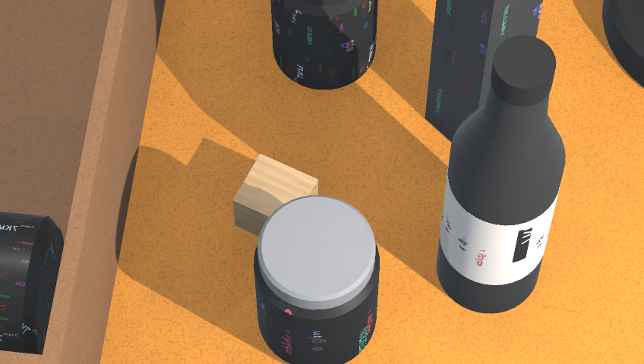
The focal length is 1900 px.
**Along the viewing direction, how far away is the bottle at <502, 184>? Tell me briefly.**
Estimated at 968 mm.

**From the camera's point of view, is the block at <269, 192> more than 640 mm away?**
Yep

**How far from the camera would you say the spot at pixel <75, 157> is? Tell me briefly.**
Roughly 1144 mm.

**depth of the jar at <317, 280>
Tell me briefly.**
I'd estimate 1002 mm.

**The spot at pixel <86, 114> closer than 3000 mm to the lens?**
Yep

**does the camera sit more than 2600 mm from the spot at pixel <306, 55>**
Nope

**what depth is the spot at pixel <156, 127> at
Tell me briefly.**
Maybe 1157 mm.

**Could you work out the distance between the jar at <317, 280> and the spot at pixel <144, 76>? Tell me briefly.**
The distance is about 211 mm.

